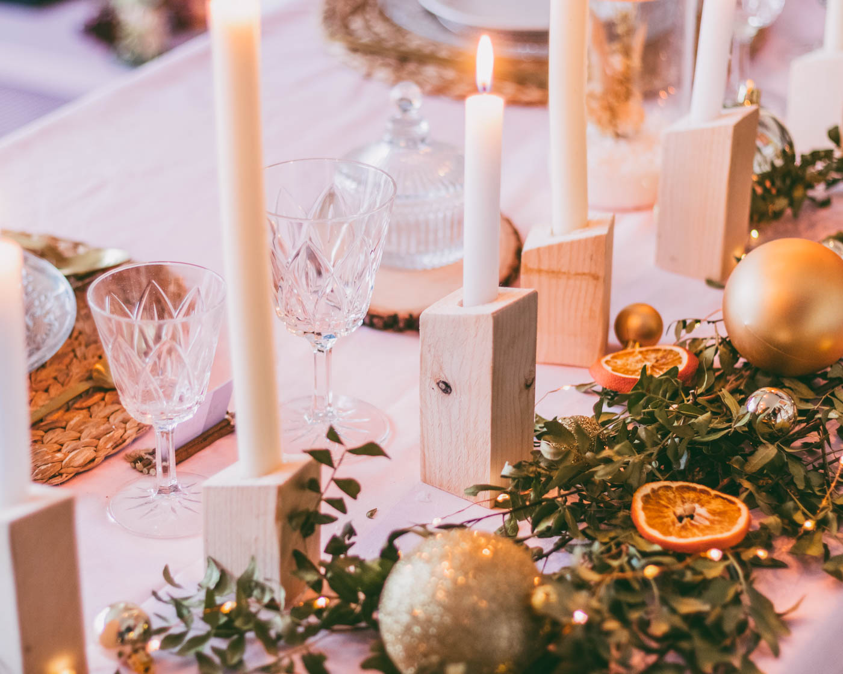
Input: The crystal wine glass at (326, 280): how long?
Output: 6.1 inches.
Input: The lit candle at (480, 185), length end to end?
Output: 5.3 inches.
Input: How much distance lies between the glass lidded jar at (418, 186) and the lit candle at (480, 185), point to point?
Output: 9.6 inches.
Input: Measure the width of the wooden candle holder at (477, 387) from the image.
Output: 2.3 inches.
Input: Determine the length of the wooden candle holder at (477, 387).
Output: 4.2 inches.
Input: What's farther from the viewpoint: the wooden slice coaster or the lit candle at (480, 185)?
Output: The wooden slice coaster.
